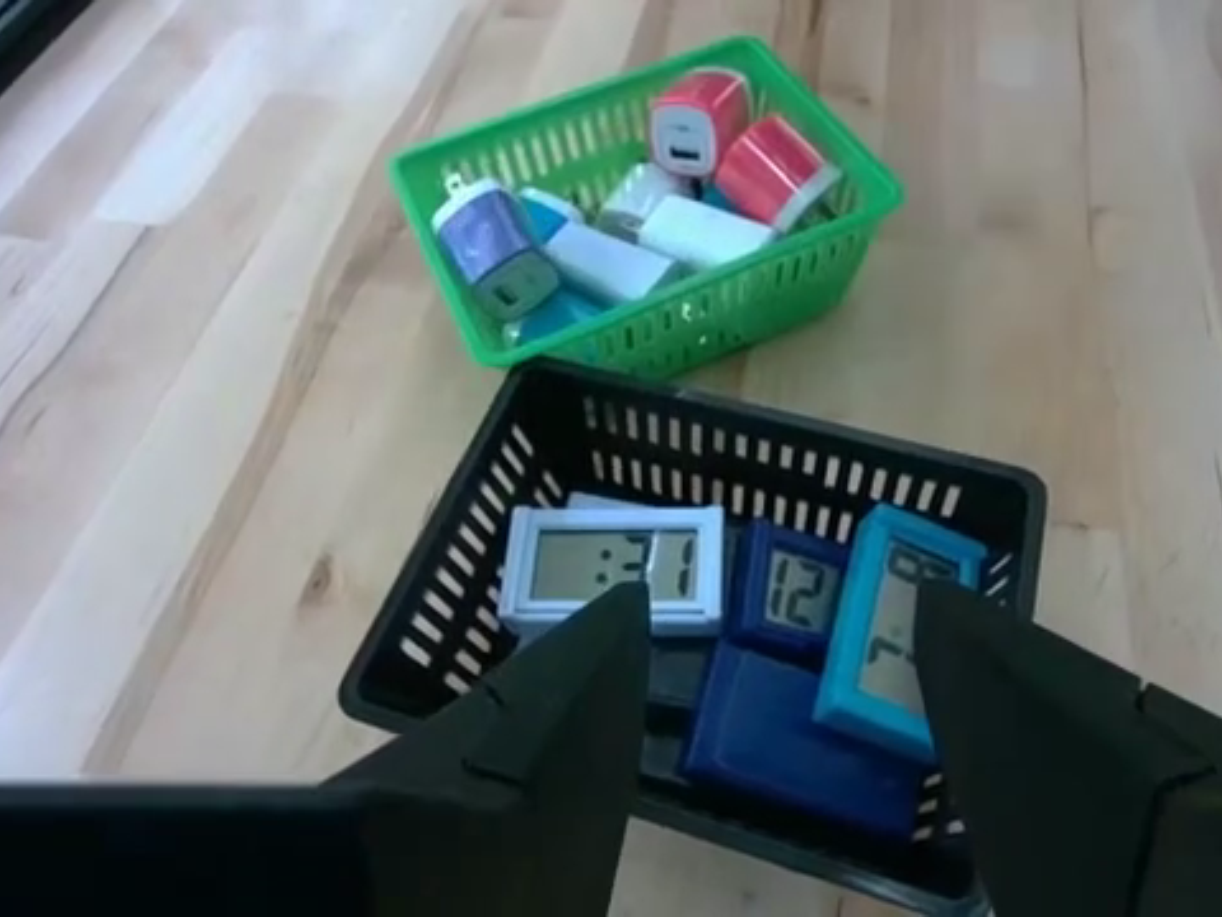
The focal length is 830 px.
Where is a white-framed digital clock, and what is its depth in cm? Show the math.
Location: (617, 561)
Opposite edges: (502, 570), (721, 570)
Apparent size = 721 - 502 = 219 px
True size ~ 6.2 cm
Depth = focal length * true size / apparent size = 830 * 6.2 / 219 = 23.5 cm
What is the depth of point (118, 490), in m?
0.29
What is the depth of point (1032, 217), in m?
0.35
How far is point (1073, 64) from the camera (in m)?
0.40
